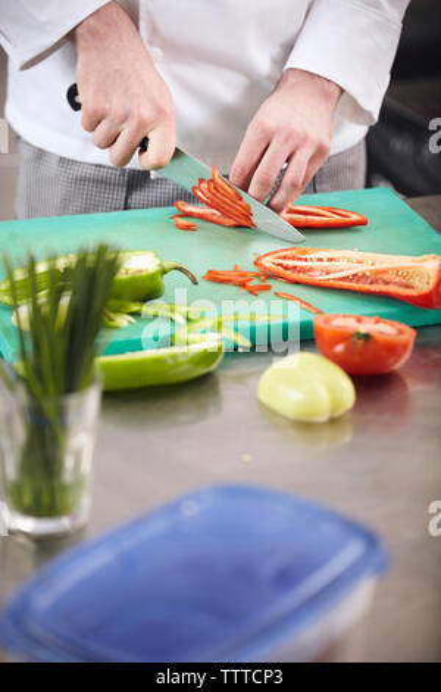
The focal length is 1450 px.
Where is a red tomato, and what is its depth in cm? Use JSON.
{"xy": [363, 343], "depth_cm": 115.3}
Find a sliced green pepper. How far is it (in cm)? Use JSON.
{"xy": [159, 365], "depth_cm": 113.8}
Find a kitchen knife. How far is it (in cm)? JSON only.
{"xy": [199, 170], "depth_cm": 139.5}
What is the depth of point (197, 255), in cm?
135.9
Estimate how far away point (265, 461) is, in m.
1.074
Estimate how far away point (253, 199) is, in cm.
138.6
